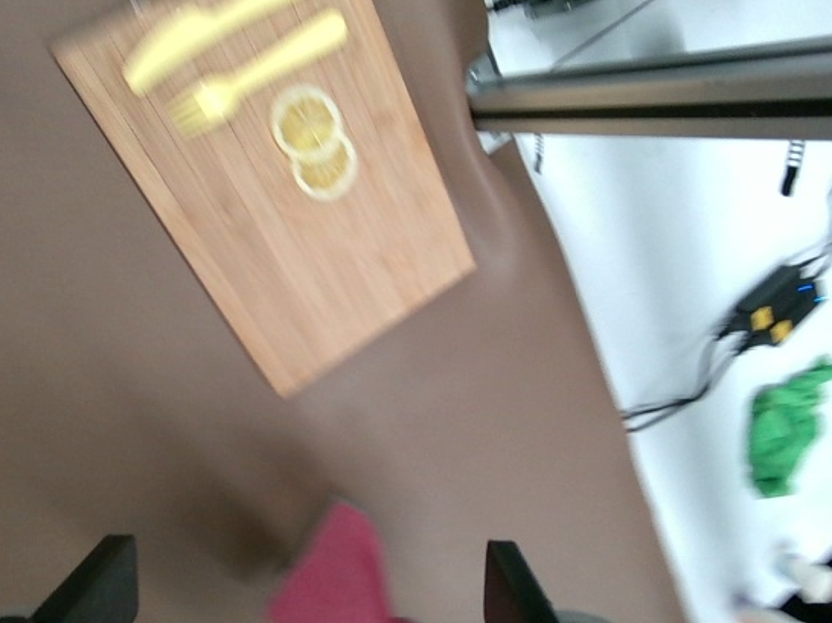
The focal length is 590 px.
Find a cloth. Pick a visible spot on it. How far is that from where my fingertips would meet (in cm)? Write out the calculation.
Where the fingertips would meet: at (312, 572), depth ≈ 16.4 cm
Cloth: at (787, 425), depth ≈ 93.0 cm
Forward = object depth − fingertip depth = 93.0 − 16.4 = 76.6 cm
Right of the fingertips ≈ 70.6 cm
Down from the fingertips ≈ 5.9 cm
Straight-line distance = √(forward² + right² + down²) = √(76.6² + 70.6² + 5.9²) = 104.3 cm
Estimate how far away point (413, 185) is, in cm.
55.2
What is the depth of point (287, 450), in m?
0.595
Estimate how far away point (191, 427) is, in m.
0.547
